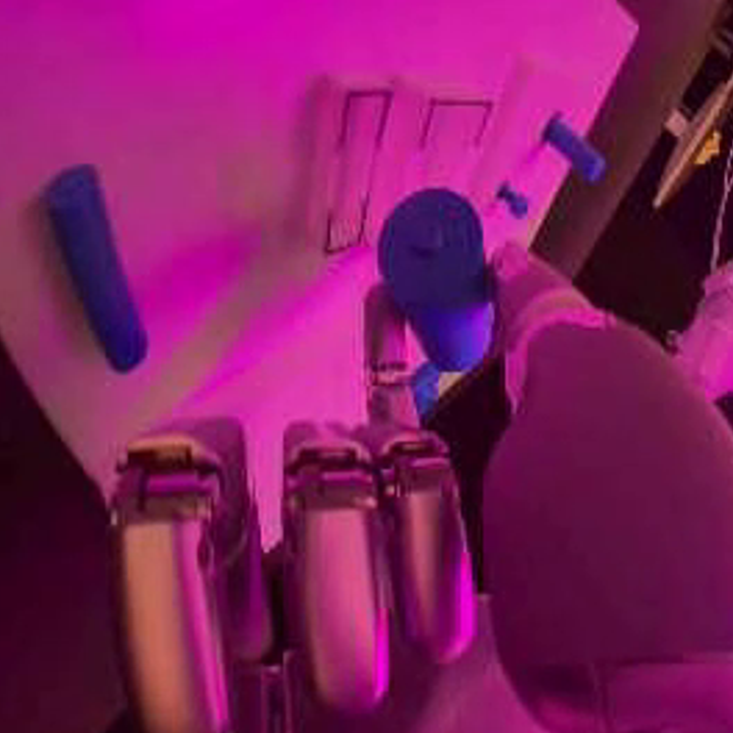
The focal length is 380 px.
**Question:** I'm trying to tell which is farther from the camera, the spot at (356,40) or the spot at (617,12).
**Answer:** the spot at (617,12)

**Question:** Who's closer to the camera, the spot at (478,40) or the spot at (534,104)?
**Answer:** the spot at (478,40)

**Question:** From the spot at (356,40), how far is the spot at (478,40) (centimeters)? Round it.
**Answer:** ~7 cm

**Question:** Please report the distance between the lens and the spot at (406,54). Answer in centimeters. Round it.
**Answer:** ~13 cm

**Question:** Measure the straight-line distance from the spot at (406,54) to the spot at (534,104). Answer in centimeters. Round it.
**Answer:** ~12 cm

